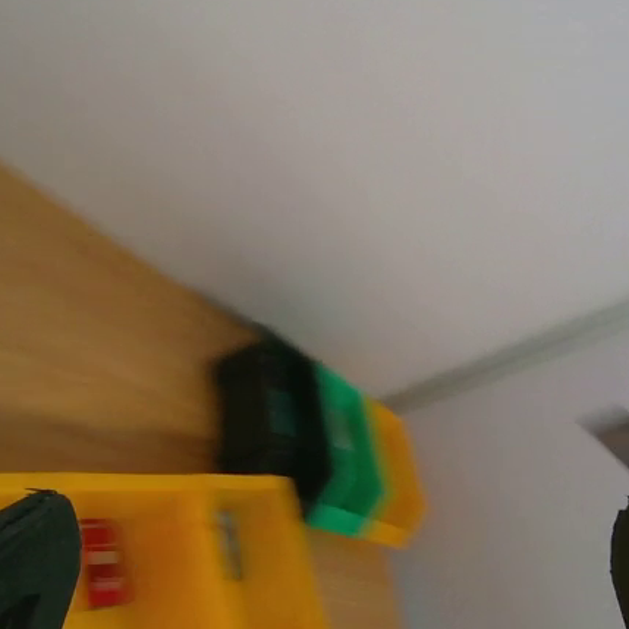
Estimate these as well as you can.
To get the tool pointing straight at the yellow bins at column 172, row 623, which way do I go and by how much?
11.4 cm to the left; 26.6 cm down

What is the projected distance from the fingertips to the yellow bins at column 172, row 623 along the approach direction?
17.7 cm

